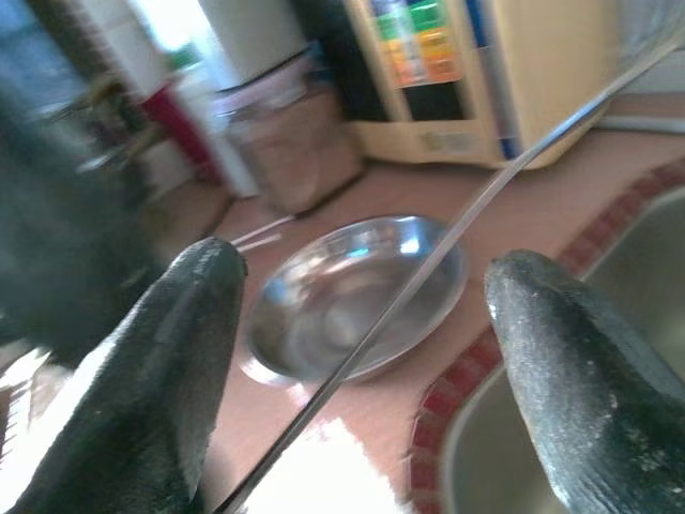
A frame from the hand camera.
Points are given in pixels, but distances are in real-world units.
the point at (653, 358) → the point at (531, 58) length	28.1 cm
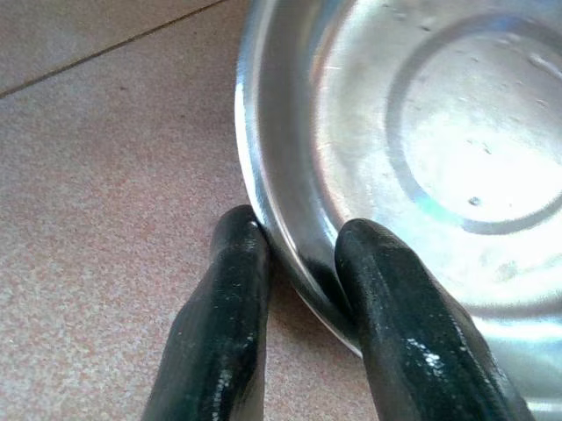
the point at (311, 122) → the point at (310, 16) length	3.5 cm
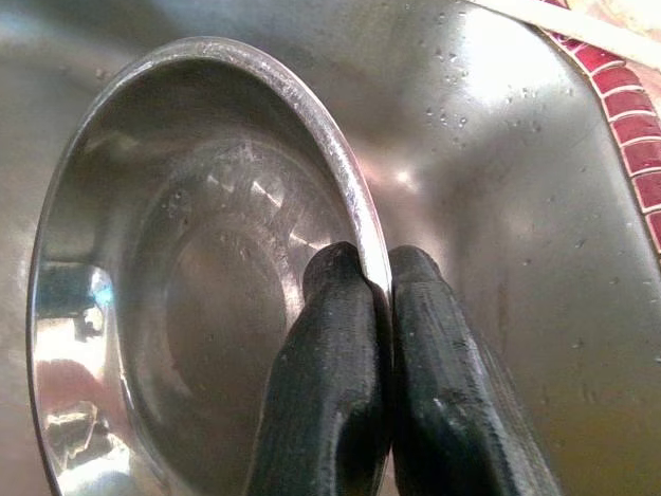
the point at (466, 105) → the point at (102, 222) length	20.0 cm
